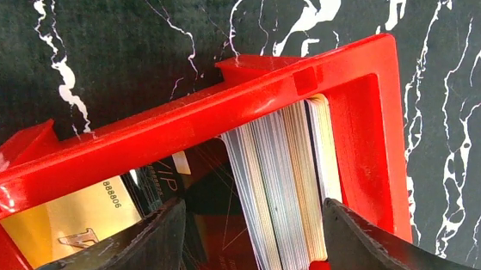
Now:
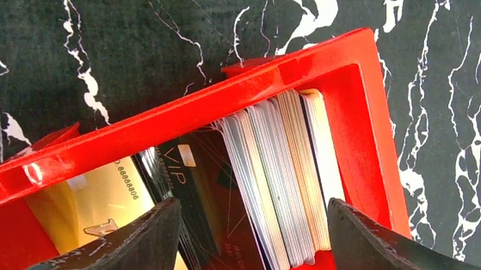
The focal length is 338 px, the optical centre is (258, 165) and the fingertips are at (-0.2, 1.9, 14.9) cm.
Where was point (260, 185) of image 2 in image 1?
[257, 196]
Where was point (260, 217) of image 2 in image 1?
[256, 229]
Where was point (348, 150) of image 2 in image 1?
[352, 158]
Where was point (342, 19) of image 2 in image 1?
[345, 14]
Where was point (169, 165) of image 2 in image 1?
[160, 170]
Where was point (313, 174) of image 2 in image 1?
[313, 183]
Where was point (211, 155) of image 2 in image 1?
[209, 163]
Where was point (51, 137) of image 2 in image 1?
[21, 138]
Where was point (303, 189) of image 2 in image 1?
[301, 199]
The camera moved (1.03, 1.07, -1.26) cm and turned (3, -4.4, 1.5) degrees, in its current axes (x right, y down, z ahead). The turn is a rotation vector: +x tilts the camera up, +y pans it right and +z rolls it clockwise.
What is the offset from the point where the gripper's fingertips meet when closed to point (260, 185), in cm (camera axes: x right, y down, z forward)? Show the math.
In image 1: (257, 196)
Lens distortion: small
Without the rotation = (257, 196) rotated by (-3, 4.4, -1.5) degrees = (284, 214)
Shift in y = 214 − 185 = 29 px
Pixels from centre = 214 − 165 = 49 px
Depth = (focal length × move down − pixels from centre × move ahead) ÷ shift = (338 × 1.07 − 49 × (-1.26)) ÷ 29 = (361.66 − (-61.74)) ÷ 29 = 423.4 ÷ 29 = 14.6 cm
Right of the camera = (x − centre x) × depth ÷ focal length = (260 − 258) × 14.6 ÷ 338 = 0.1 cm
Down from the camera = (y − centre y) × depth ÷ focal length = (185 − 165) × 14.6 ÷ 338 = 0.9 cm
From the fingertips = (right, down, depth) − fingertips = (0.1, 0.9, 14.6) − (-0.2, 1.9, 14.9) = (0.3, -1.0, -0.3) cm
Between the fingers? maybe
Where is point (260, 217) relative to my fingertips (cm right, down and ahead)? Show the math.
In image 1: (256, 229)
Lens distortion: small
Without the rotation = (256, 229) rotated by (-3, 4.4, -1.5) degrees = (284, 247)
Shift in y = 247 − 217 = 30 px
Pixels from centre = 247 − 165 = 82 px
Depth = (focal length × move down − pixels from centre × move ahead) ÷ shift = (338 × 1.07 − 82 × (-1.26)) ÷ 30 = (361.66 − (-103.32)) ÷ 30 = 464.98 ÷ 30 = 15.5 cm
Right of the camera = (x − centre x) × depth ÷ focal length = (260 − 258) × 15.5 ÷ 338 = 0.1 cm
Down from the camera = (y − centre y) × depth ÷ focal length = (217 − 165) × 15.5 ÷ 338 = 2.4 cm
From the fingertips = (right, down, depth) − fingertips = (0.1, 2.4, 15.5) − (-0.2, 1.9, 14.9) = (0.3, 0.5, 0.6) cm
Between the fingers? yes
